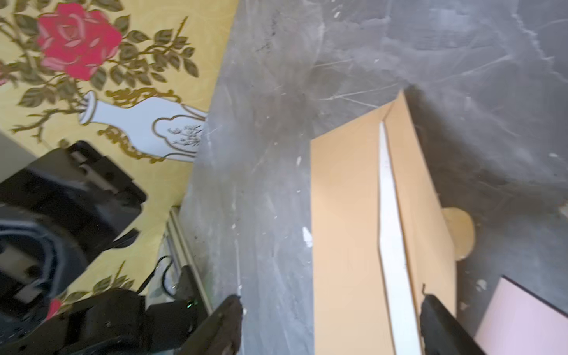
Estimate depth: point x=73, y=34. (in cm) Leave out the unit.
51.3

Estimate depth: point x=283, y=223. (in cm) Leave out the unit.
30.9

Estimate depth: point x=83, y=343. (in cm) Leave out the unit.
36.0

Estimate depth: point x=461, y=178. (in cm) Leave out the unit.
15.5

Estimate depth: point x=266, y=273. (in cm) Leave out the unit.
32.4

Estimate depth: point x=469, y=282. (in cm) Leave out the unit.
14.6

